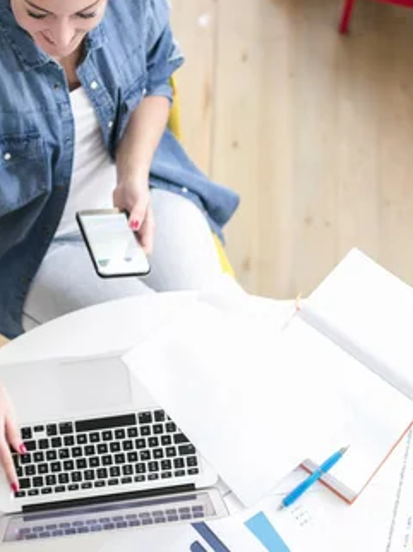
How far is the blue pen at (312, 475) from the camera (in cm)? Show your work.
Edge pixels: (280, 507), (346, 447)
Actual size across the view: about 11.8 cm
Apparent size = sqrt((346 - 280)^2 + (507 - 447)^2) = 89 px
Focal length: about 1040 px
Depth = focal length * actual size / apparent size = 1040 * 11.8 / 89 = 137.9 cm
